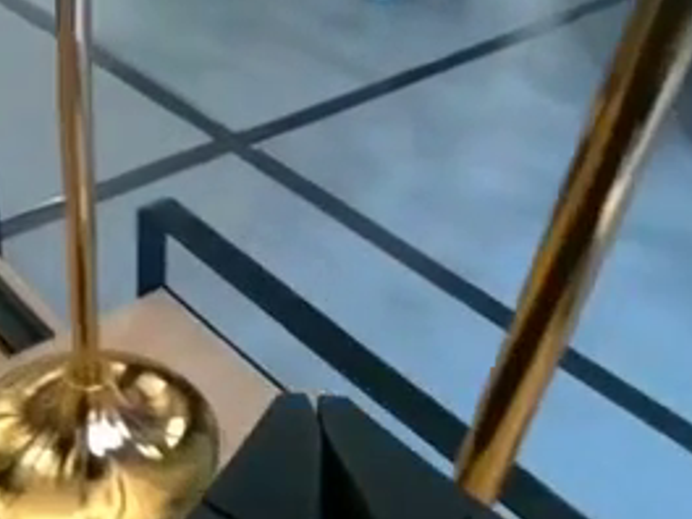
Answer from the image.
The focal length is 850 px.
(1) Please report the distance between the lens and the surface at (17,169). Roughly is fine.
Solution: 2.0 meters
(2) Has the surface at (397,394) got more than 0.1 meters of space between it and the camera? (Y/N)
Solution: Y
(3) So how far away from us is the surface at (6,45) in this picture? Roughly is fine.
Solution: 2.5 meters
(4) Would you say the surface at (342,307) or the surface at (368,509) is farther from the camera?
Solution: the surface at (342,307)
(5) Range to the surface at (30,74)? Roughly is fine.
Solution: 2.4 meters
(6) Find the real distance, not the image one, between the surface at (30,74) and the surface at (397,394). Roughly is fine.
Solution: 2.4 meters
